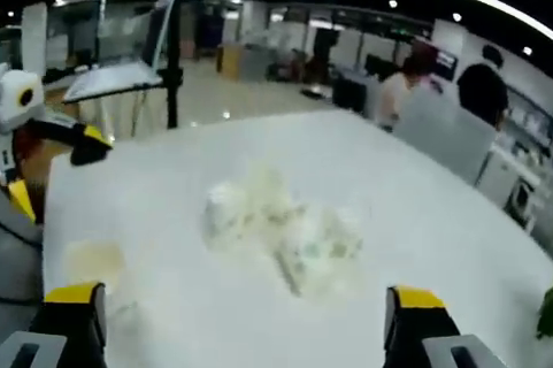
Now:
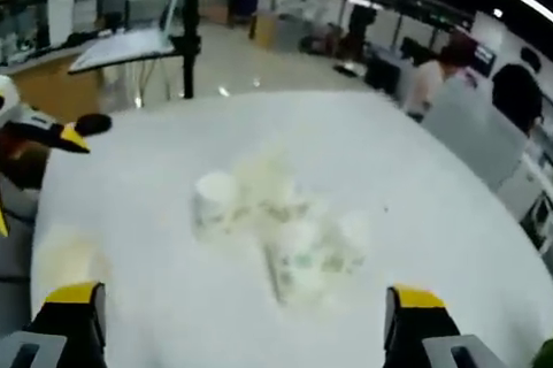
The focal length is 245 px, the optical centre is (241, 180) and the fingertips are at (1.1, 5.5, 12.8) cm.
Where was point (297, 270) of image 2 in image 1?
[307, 259]
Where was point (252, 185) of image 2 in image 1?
[255, 194]
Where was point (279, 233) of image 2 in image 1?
[285, 230]
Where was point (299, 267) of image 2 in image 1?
[309, 256]
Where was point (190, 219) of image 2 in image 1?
[201, 229]
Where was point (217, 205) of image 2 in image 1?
[231, 210]
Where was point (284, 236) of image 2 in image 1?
[291, 231]
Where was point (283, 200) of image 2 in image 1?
[283, 205]
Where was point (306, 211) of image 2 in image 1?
[304, 213]
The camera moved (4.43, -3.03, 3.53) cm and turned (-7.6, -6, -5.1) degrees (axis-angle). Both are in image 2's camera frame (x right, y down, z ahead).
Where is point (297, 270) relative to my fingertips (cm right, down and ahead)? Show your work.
In image 1: (307, 259)
Lens distortion: small
Without the rotation = (307, 259) rotated by (7.6, 6, 5.1) degrees = (327, 233)
Shift in y = 233 - 270 = -37 px
Pixels from centre = 233 - 180 = 53 px
Depth = (focal length * move down - pixels from centre * move ahead) / shift = (245 * (-3.03) - 53 * 3.53) / (-37) = (-742.35 - 187.09) / (-37) = -929.44 / (-37) = 25.1 cm
Right of the camera ~ 6.1 cm
Down from the camera ~ 9.9 cm
From the fingertips = (right, down, depth) - fingertips = (6.1, 9.9, 25.1) - (1.1, 5.5, 12.8) = (5.0, 4.4, 12.3) cm
Between the fingers? no
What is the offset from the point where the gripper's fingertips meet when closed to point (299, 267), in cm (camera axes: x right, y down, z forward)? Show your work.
In image 1: (309, 256)
Lens distortion: small
Without the rotation = (309, 256) rotated by (7.6, 6, 5.1) degrees = (329, 230)
Shift in y = 230 - 267 = -37 px
Pixels from centre = 230 - 180 = 50 px
Depth = (focal length * move down - pixels from centre * move ahead) / shift = (245 * (-3.03) - 50 * 3.53) / (-37) = (-742.35 - 176.5) / (-37) = -918.85 / (-37) = 24.8 cm
Right of the camera ~ 6.2 cm
Down from the camera ~ 9.4 cm
From the fingertips = (right, down, depth) - fingertips = (6.2, 9.4, 24.8) - (1.1, 5.5, 12.8) = (5.1, 3.9, 12.0) cm
Between the fingers? no
